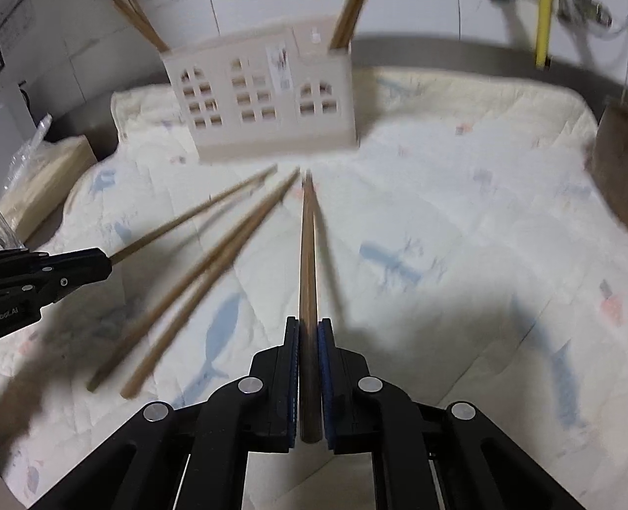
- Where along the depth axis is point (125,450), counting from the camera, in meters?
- 0.049 meters
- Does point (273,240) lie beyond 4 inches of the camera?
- Yes
